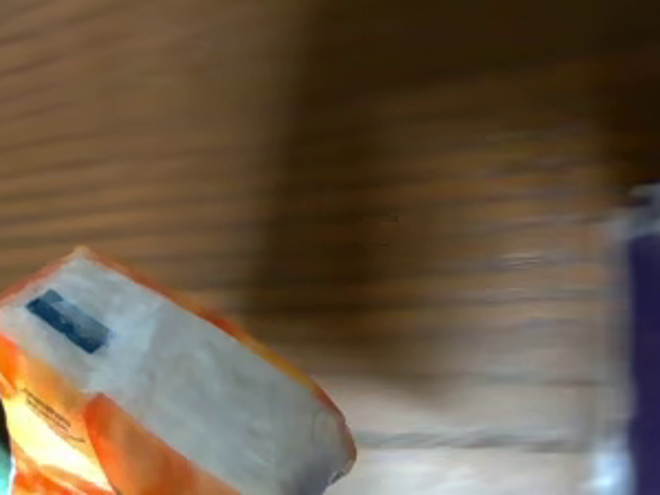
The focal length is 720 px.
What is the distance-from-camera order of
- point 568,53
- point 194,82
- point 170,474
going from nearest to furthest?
point 170,474, point 568,53, point 194,82

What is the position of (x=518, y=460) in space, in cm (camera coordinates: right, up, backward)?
(3.8, -4.4, -15.4)

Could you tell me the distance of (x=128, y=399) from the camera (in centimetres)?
8.0

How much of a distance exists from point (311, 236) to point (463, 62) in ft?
0.152

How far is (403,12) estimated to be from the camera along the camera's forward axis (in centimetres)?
14.7

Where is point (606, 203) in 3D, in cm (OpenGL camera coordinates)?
(4.9, 0.8, -14.2)

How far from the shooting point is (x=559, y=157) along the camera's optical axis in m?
0.143

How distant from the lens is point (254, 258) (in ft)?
0.545

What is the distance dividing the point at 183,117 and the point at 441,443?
0.306 ft

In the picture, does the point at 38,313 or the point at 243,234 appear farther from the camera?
the point at 243,234

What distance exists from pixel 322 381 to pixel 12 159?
0.335 feet

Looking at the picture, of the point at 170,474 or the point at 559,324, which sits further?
the point at 559,324

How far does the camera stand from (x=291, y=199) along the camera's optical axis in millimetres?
161

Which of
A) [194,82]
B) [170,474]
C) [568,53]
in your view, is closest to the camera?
[170,474]

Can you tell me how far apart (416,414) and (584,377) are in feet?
0.112

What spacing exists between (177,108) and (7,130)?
5.3cm

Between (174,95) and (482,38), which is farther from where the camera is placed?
(174,95)

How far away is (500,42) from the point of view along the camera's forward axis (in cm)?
14.3

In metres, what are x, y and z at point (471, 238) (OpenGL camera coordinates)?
(0.027, 0.001, -0.150)

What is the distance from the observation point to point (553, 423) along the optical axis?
0.151 m

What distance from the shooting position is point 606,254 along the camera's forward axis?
0.143 meters

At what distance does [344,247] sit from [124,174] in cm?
5.9

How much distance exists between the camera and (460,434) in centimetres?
15.7
